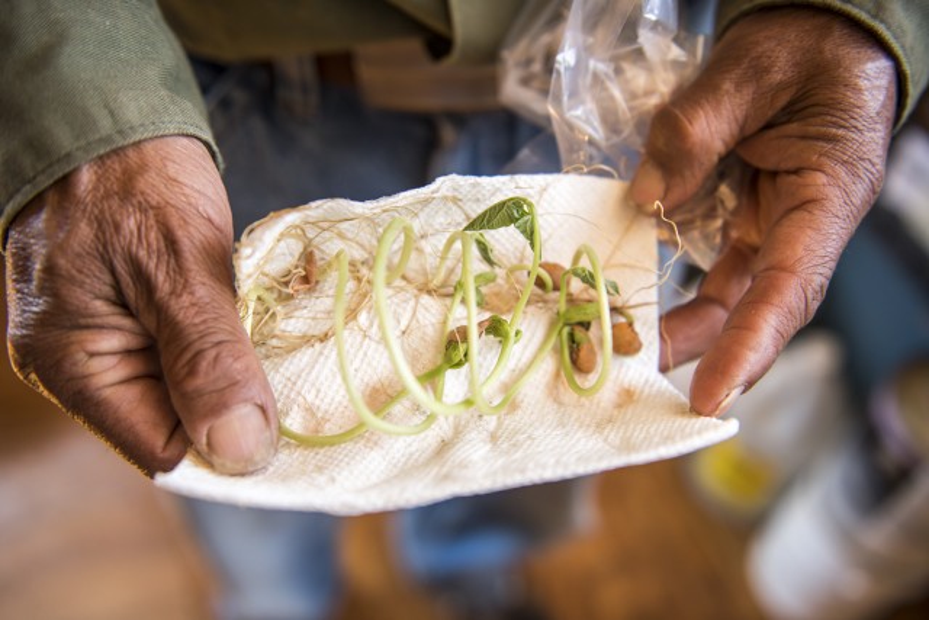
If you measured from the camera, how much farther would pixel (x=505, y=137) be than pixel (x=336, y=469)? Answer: 5.8 in.
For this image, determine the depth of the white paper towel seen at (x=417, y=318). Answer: 13.7 in.
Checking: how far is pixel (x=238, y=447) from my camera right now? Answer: 12.4 in.
